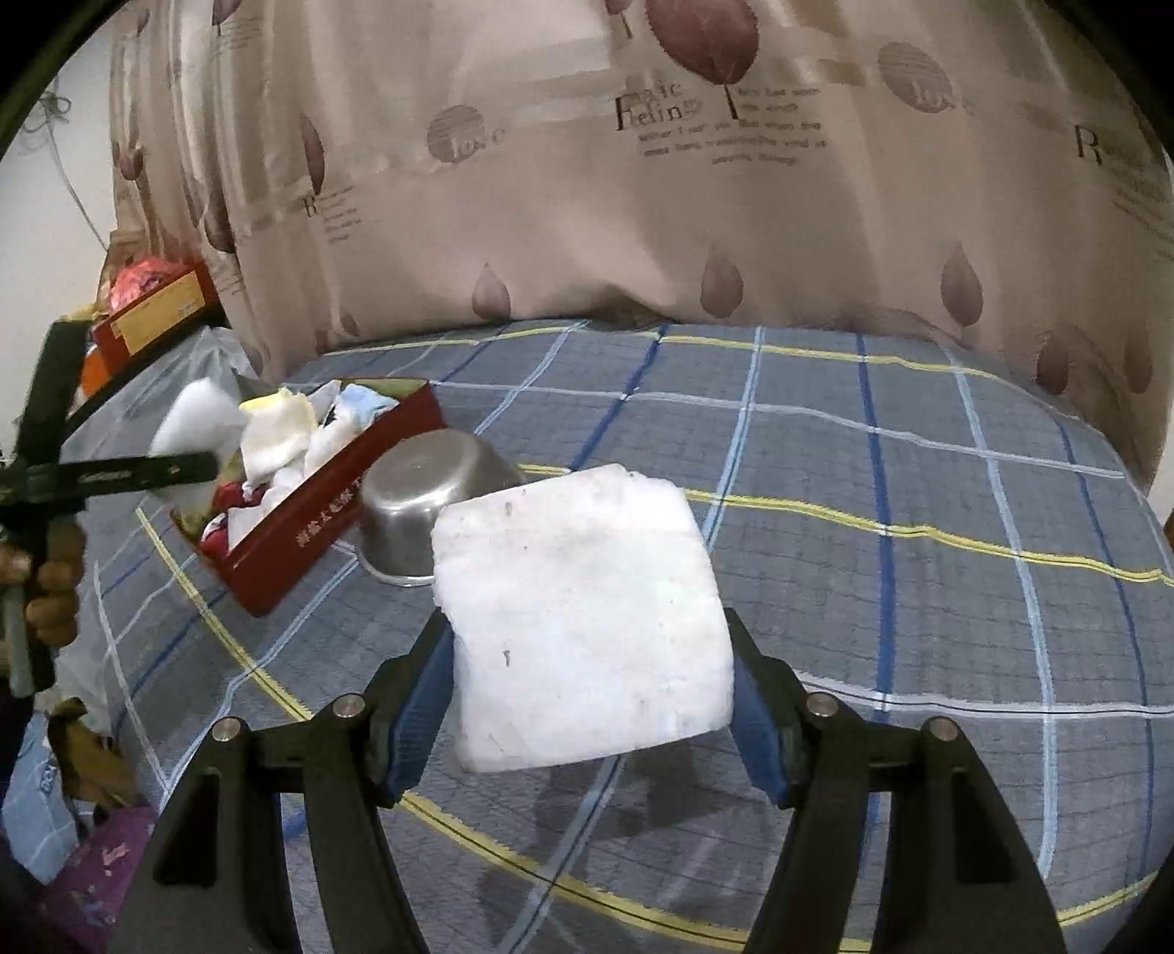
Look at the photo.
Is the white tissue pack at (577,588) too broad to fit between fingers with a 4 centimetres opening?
Yes.

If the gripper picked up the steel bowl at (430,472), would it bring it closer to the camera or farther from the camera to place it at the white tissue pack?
closer

